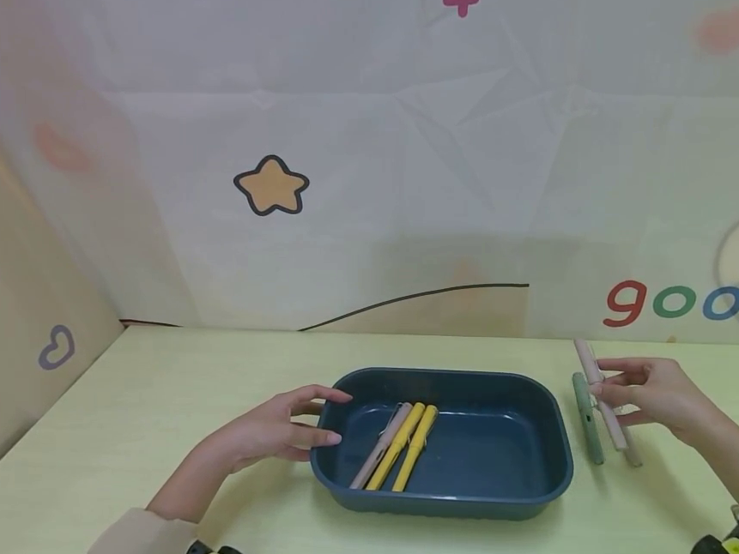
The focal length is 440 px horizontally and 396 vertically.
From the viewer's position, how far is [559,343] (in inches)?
23.85

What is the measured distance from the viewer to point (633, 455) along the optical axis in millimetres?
434

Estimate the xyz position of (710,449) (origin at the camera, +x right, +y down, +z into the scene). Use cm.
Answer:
(27.5, 15.5, 32.2)

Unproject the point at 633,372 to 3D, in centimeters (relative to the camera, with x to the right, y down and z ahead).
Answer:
(26.5, 10.7, 41.2)

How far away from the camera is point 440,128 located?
1.666ft

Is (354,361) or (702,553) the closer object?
(702,553)

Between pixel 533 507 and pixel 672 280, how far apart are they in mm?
390

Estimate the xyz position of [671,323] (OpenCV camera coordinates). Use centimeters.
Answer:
(43.6, 7.5, 58.9)

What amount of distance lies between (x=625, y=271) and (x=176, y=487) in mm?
570

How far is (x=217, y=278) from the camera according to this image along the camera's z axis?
0.630 meters

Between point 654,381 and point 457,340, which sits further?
point 457,340

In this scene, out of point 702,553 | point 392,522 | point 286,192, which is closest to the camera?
point 702,553

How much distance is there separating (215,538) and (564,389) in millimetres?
423

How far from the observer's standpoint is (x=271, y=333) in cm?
67.5

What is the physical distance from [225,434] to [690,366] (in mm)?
628

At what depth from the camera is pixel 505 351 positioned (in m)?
0.604

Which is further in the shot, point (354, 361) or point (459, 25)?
point (354, 361)

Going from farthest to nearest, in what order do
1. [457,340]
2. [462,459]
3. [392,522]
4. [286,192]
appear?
[457,340]
[286,192]
[462,459]
[392,522]

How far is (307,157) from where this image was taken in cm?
54.1

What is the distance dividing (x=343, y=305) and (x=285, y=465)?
9.86 inches

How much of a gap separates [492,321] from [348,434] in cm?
26.8

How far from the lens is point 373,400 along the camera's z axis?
527 mm

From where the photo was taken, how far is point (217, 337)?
0.669m
